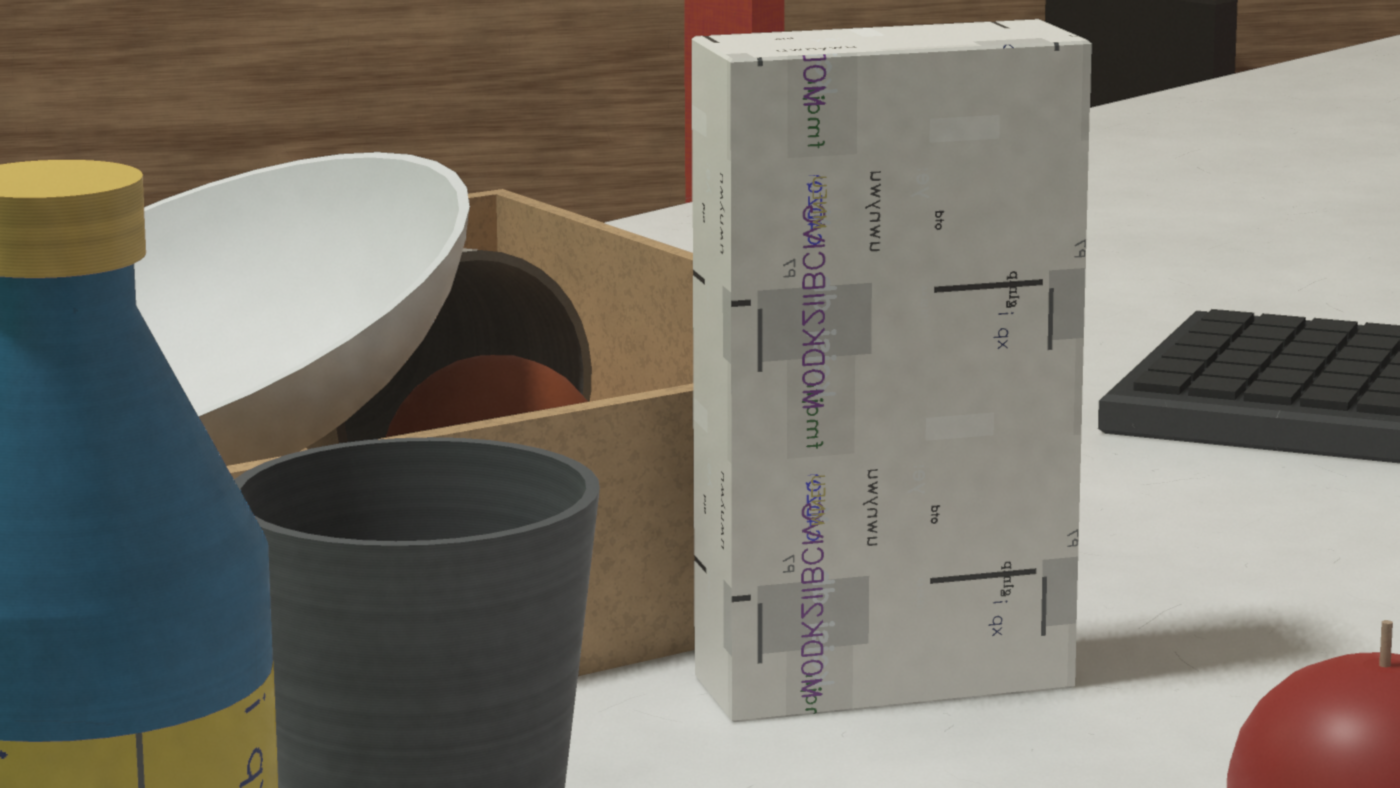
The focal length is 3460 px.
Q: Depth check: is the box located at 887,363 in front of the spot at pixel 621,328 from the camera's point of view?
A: Yes.
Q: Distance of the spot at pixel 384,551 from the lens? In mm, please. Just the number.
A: 728
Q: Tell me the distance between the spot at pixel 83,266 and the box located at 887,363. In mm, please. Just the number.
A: 375
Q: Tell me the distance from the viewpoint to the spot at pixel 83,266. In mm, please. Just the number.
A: 550
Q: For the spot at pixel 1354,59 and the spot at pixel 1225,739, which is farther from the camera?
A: spot at pixel 1354,59
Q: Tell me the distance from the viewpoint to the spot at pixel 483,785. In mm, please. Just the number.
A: 754
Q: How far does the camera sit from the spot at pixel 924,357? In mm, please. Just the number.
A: 898
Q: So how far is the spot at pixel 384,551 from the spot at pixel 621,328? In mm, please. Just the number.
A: 417
